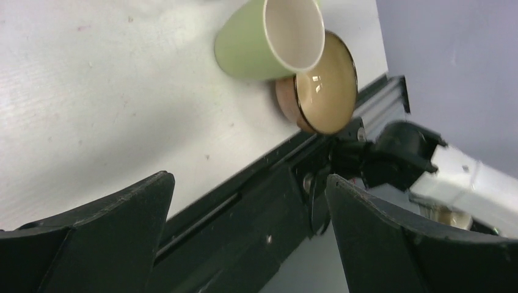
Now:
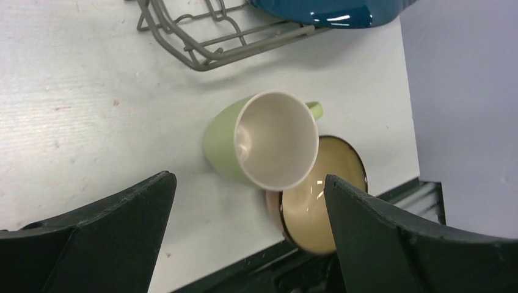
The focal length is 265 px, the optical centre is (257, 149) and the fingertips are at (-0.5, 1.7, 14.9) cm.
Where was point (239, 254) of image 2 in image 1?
[258, 152]
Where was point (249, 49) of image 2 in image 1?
out of view
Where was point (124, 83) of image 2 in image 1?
out of view
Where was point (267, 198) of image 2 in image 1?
[278, 95]
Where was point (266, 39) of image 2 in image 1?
out of view
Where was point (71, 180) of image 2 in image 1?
[112, 99]
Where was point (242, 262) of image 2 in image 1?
[262, 160]
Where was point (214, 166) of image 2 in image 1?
[230, 73]
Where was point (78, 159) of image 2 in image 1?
[112, 77]
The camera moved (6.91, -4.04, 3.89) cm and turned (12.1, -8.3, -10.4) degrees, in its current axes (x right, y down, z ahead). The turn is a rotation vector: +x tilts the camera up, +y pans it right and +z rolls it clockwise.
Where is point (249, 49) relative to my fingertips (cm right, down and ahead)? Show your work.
In image 1: out of view, so can't triangulate
Estimated depth ≈ 22.2 cm
Right of the camera = (x - centre x) · depth / focal length = (249 - 257) · 22.2 / 265 = -0.7 cm
Down from the camera = (y - centre y) · depth / focal length = (49 - 149) · 22.2 / 265 = -8.4 cm
From the fingertips = (right, down, depth) - fingertips = (-0.7, -8.4, 22.2) - (-0.5, 1.7, 14.9) = (-0.2, -10.1, 7.3) cm
Would the fingertips close on that exact spot? no
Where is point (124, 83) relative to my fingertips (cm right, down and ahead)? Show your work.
In image 1: out of view, so can't triangulate
Estimated depth ≈ 24.6 cm
Right of the camera ≈ -12.5 cm
Down from the camera ≈ -6.2 cm
From the fingertips = (right, down, depth) - fingertips = (-12.5, -6.2, 24.6) - (-0.5, 1.7, 14.9) = (-12.0, -7.9, 9.7) cm
Would the fingertips close on that exact spot? no
